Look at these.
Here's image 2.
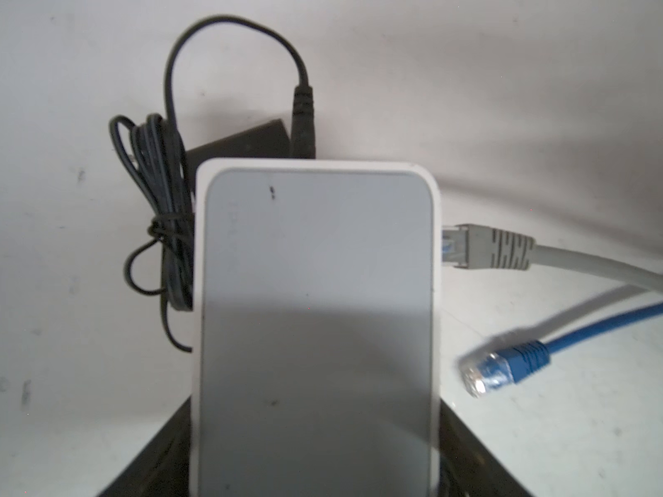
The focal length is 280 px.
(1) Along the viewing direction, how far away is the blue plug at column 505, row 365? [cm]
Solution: 14.8 centimeters.
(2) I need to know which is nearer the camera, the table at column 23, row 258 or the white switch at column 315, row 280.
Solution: The white switch.
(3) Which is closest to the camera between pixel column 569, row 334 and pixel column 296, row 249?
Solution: Pixel column 296, row 249.
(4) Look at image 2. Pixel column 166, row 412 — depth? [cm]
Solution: 12.3 centimeters.
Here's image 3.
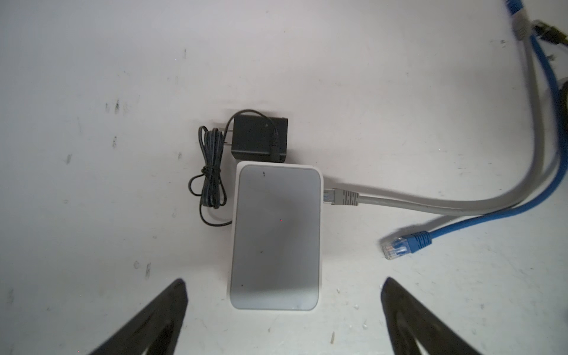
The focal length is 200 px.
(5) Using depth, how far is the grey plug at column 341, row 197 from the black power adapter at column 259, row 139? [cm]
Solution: 8.8 centimeters.
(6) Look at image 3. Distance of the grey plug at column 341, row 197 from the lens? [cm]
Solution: 18.2 centimeters.
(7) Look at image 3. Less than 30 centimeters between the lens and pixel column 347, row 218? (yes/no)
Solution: Yes.
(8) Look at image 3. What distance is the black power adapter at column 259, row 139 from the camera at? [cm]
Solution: 17.5 centimeters.
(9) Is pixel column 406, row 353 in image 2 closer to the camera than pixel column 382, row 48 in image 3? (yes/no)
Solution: Yes.
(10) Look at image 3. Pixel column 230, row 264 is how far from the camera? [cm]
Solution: 14.8 centimeters.
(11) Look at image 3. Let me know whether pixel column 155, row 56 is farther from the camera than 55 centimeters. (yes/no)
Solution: No.
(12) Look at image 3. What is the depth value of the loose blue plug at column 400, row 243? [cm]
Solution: 17.9 centimeters.
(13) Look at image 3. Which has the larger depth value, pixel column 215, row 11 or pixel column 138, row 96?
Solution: Pixel column 215, row 11.
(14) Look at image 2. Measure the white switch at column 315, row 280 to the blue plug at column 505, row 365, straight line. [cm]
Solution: 12.4 centimeters.
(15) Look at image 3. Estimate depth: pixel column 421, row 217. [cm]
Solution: 19.5 centimeters.
